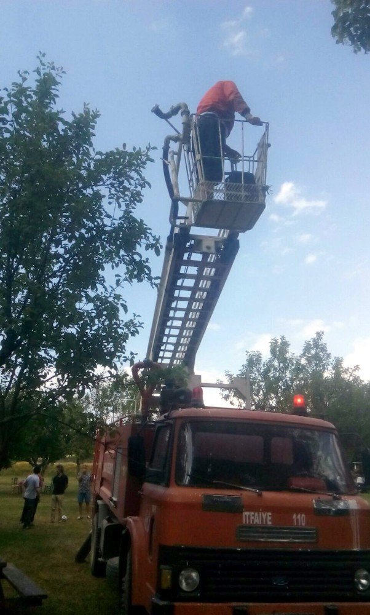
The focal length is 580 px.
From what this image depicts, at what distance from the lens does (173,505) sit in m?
4.41

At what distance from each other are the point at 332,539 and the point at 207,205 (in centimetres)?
400

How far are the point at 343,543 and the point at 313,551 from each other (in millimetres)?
265

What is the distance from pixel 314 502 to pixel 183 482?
1056mm

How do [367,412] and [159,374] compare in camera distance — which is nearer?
[159,374]

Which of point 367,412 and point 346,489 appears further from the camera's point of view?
point 367,412

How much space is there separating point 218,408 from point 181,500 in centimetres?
112

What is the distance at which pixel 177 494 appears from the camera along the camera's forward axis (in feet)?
14.8

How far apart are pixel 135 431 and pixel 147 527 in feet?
4.84

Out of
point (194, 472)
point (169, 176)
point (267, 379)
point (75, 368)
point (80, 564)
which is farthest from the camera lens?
point (267, 379)

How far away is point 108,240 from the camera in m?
7.07

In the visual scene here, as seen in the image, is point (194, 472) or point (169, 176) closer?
point (194, 472)

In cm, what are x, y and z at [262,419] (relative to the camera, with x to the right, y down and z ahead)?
(69, 98, 510)

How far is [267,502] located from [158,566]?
0.96m

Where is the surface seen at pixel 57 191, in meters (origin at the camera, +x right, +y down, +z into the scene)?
(-1.48, -1.34, 6.71)

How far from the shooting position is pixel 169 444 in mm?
5023

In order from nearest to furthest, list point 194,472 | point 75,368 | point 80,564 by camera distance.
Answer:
point 194,472, point 75,368, point 80,564

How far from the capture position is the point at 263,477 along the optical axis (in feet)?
15.9

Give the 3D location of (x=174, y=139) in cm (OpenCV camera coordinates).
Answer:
(-14, -226, 782)

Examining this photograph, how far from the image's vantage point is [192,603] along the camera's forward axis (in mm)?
4180

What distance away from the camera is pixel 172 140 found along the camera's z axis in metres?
7.86

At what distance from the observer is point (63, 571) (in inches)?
379

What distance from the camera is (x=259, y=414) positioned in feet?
16.9
